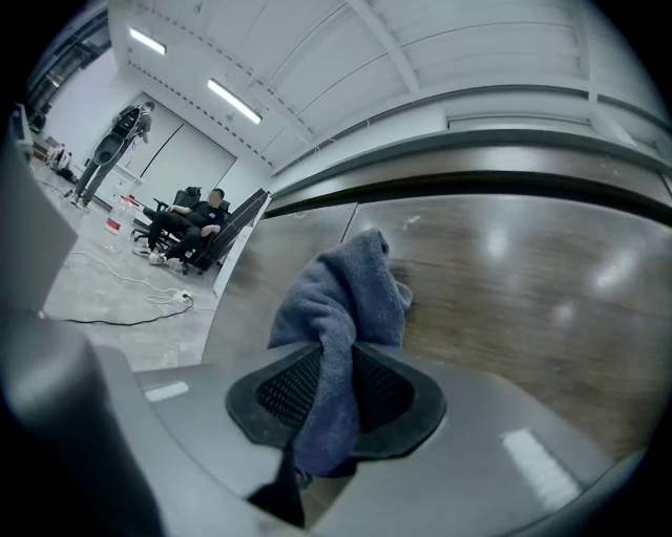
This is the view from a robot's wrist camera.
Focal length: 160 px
> Given the spot at pixel (484, 272) and the spot at pixel (247, 151), return the one closer to the camera.
The spot at pixel (484, 272)
> How far from the camera would you say the spot at pixel (338, 281) is?
0.113m
> Which is farther away in this picture, the spot at pixel (271, 297) or the spot at pixel (343, 325)?
The spot at pixel (271, 297)
> Are the camera and the spot at pixel (397, 306) separated by more than 0.19m?
No
> Could you tell me how far apart the spot at pixel (343, 325) and the spot at pixel (338, 281) really are?
0.031m
